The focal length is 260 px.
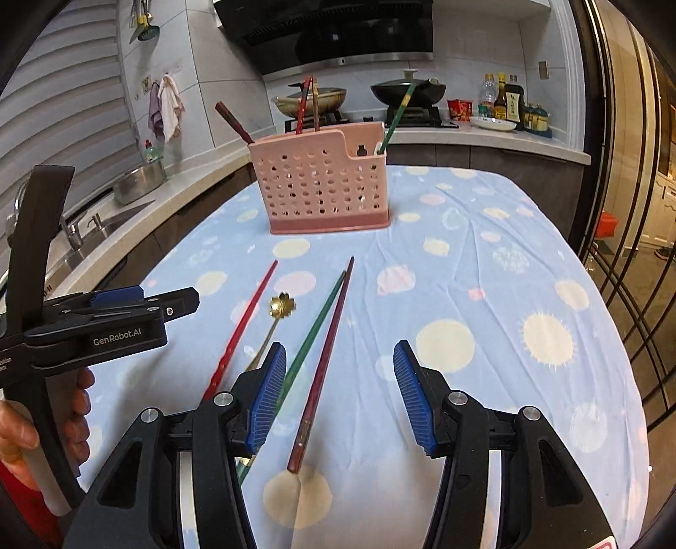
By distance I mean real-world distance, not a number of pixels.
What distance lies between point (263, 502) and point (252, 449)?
0.382 ft

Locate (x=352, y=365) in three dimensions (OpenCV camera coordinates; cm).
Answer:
(1.0, 6.6, 20.5)

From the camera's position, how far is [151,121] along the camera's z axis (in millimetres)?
729

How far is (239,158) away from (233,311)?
0.775 m

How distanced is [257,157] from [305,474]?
363 mm

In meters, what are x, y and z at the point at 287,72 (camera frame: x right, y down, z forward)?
(-0.274, -1.117, 1.032)

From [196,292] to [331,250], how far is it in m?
0.197

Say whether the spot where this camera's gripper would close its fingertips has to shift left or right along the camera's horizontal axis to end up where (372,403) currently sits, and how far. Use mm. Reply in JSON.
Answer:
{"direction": "right", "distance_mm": 23}

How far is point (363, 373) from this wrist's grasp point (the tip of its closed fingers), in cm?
7.9

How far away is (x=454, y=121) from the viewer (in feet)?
2.988

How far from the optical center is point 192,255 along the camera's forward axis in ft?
1.284

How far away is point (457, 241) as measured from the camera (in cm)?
31.7

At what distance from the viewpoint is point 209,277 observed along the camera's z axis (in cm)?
33.2

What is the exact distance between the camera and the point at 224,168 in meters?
0.747

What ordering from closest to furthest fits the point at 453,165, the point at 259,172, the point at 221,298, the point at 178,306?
the point at 178,306
the point at 221,298
the point at 259,172
the point at 453,165

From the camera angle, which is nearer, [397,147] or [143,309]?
[143,309]

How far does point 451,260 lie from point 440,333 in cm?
11.1

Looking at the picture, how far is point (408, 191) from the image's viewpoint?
0.461m

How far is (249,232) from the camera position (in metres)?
0.417

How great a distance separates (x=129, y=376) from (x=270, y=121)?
1471 mm

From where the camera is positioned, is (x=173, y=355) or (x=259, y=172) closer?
(x=173, y=355)

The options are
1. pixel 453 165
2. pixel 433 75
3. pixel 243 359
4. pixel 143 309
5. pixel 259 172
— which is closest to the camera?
pixel 143 309

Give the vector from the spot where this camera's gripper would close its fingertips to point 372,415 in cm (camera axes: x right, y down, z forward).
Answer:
(2.2, 5.7, 4.0)

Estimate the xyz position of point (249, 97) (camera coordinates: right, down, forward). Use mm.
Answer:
(-455, -940, 1016)

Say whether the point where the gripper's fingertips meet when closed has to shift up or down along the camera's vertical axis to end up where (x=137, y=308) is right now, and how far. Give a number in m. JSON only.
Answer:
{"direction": "up", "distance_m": 0.024}

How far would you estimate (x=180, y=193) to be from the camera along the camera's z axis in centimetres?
58.0

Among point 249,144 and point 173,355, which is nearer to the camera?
point 173,355
